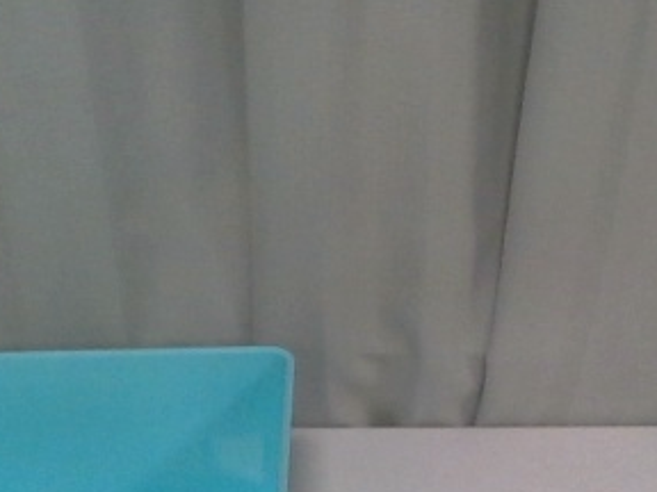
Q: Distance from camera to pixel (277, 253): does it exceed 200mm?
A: yes
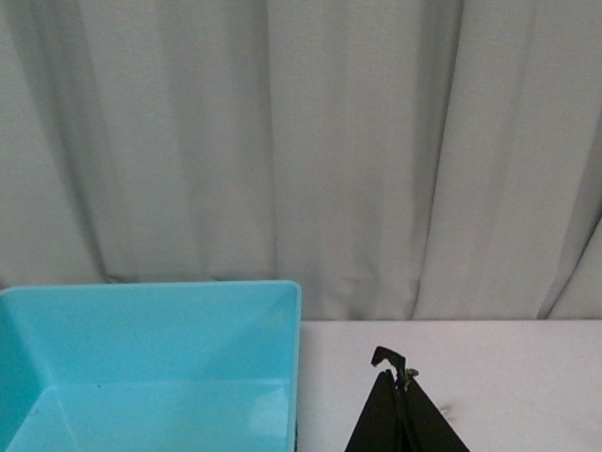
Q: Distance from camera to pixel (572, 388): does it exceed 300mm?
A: yes
